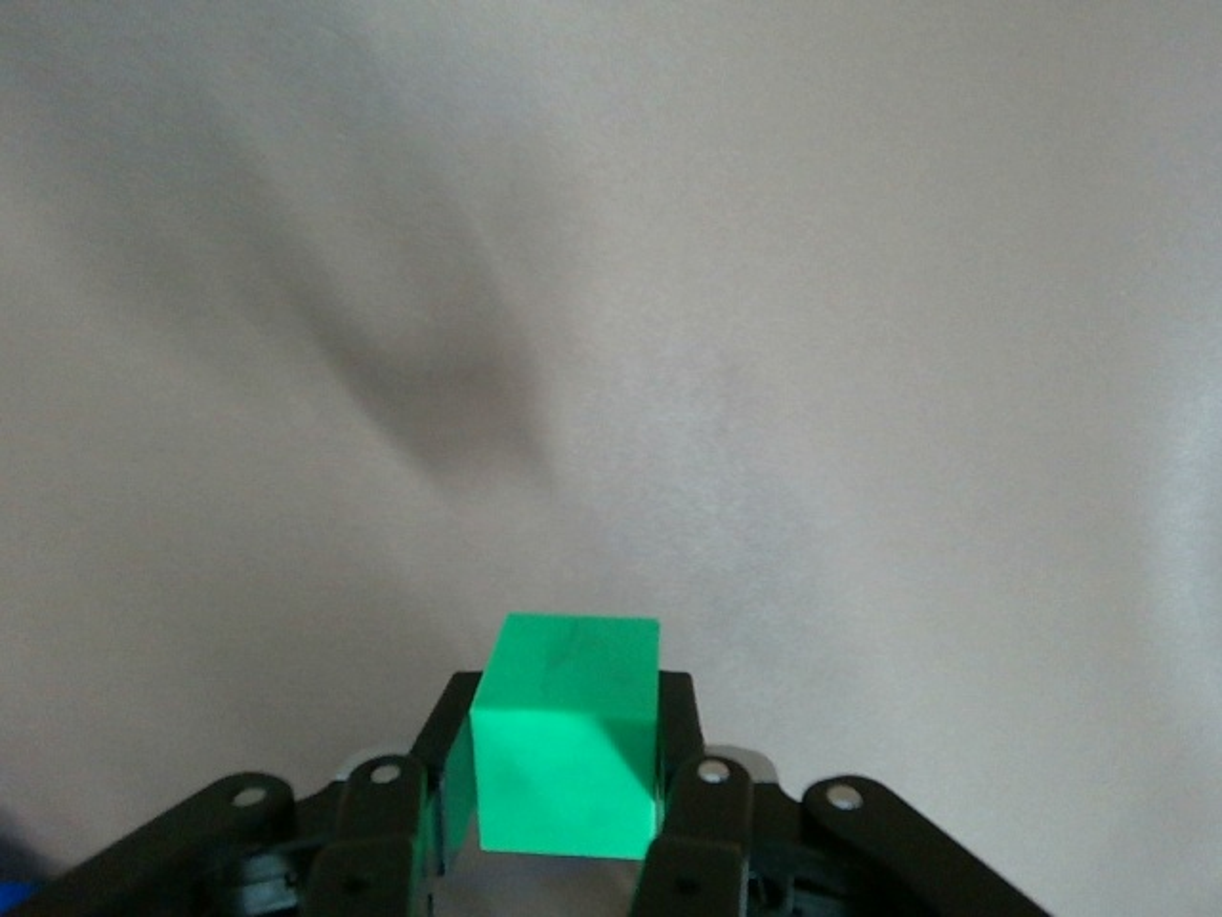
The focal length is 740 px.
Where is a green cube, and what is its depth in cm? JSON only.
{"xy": [568, 734], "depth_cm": 12.7}
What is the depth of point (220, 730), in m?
0.266
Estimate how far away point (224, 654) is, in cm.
25.5
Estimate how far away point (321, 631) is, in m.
0.255
